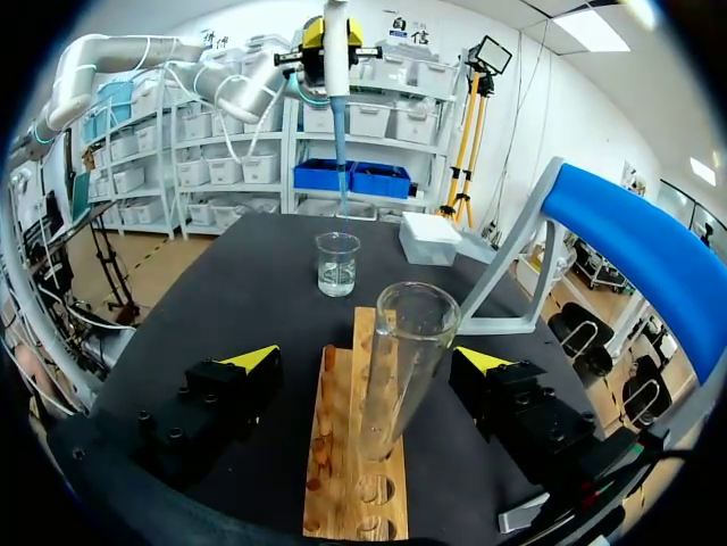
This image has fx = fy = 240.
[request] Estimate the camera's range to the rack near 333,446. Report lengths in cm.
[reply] 16.6cm from the camera.
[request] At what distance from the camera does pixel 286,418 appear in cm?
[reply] Approximately 19.7cm.
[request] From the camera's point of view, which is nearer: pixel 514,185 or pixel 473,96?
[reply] It's pixel 473,96.
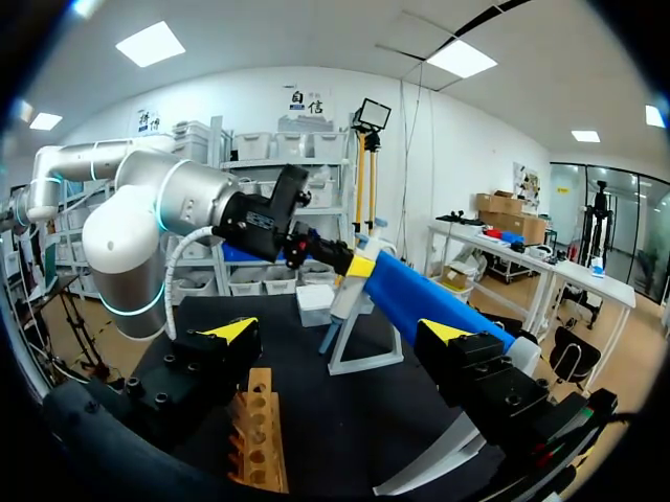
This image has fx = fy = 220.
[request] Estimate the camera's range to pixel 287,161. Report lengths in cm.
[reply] 166.1cm from the camera.
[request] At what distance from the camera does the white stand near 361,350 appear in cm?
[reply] Approximately 47.5cm.
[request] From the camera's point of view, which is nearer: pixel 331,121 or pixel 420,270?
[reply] It's pixel 331,121.
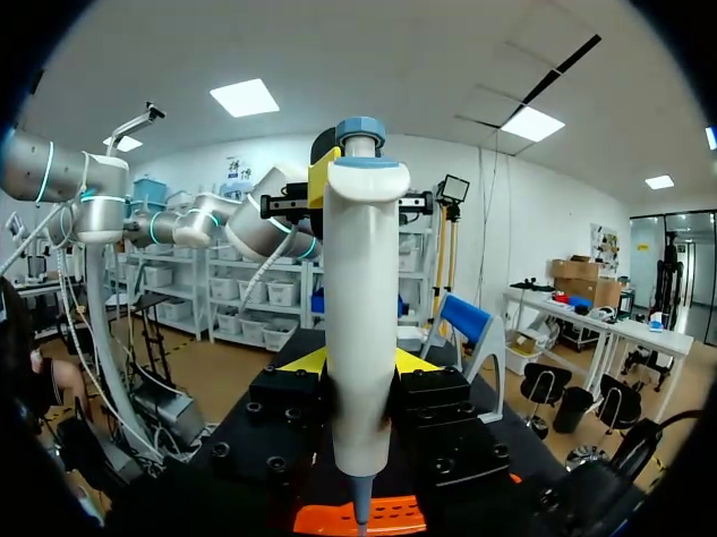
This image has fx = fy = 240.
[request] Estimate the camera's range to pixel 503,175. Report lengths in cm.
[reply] 264.1cm from the camera.
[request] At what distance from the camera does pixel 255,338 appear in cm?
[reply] Approximately 228.0cm.
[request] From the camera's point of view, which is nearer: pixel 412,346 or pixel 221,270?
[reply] It's pixel 412,346.
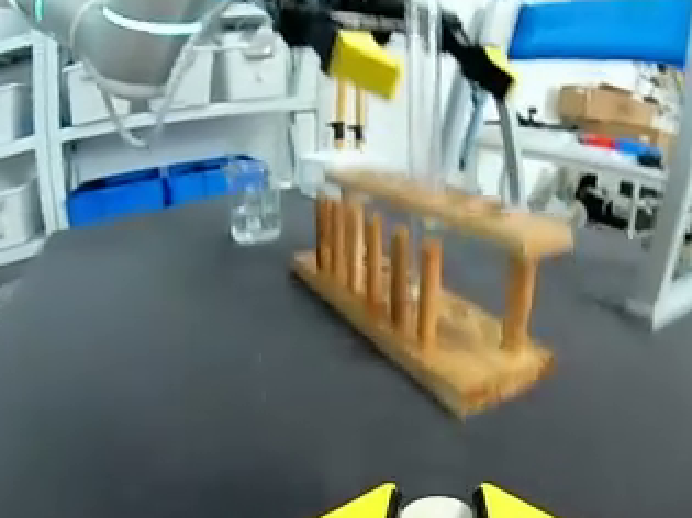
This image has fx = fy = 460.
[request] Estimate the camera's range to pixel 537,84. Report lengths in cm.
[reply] 313.5cm from the camera.
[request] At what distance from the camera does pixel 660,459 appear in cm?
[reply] Approximately 15.4cm.
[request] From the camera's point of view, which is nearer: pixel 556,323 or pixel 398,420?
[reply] It's pixel 398,420.
